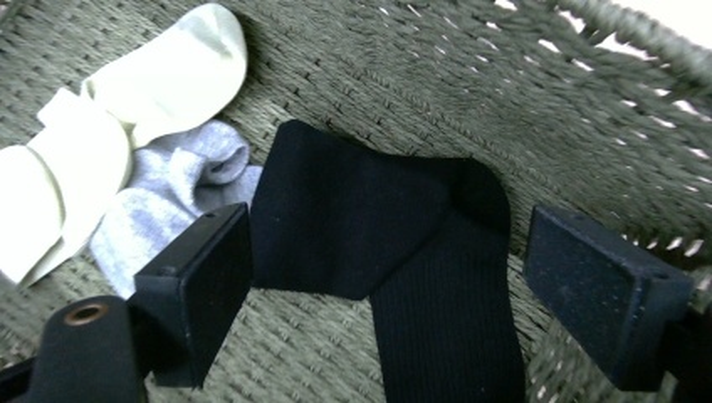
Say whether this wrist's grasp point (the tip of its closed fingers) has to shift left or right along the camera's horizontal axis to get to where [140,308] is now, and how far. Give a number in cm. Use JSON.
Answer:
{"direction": "left", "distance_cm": 4.8}

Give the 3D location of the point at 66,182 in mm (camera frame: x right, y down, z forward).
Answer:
(-173, -12, 217)

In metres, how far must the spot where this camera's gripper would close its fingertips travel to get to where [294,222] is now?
0.070

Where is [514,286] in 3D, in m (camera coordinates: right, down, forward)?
(0.084, 0.044, 0.191)

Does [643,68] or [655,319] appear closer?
[655,319]

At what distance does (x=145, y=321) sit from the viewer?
0.066 metres

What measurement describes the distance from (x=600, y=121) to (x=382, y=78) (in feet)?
0.374

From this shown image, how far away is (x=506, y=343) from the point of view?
0.600ft

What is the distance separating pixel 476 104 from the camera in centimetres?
16.1

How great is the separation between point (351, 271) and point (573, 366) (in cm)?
10.6

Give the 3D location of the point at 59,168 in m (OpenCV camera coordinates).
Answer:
(-0.179, -0.021, 0.219)

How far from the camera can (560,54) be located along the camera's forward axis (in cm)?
10.2

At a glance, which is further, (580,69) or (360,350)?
(360,350)

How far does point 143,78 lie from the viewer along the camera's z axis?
21.4 cm

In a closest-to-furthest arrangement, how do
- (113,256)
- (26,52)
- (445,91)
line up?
1. (445,91)
2. (113,256)
3. (26,52)

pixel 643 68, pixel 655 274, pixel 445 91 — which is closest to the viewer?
pixel 655 274

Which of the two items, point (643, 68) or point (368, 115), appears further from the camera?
point (368, 115)

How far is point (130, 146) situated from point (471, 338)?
8.16 inches

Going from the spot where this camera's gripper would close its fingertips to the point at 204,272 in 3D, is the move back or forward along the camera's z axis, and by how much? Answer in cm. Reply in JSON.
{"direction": "back", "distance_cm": 4.0}

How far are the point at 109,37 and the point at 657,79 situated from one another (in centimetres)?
27.8

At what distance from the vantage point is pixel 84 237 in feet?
0.650

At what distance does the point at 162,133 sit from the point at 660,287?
21.2cm

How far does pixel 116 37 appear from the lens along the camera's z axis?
228 mm

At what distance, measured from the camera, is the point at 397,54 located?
0.163 metres

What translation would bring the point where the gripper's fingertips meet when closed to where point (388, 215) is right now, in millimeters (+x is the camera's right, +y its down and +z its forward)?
(8, -2, 72)

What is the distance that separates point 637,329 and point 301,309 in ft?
0.538

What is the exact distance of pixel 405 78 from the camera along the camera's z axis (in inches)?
7.17
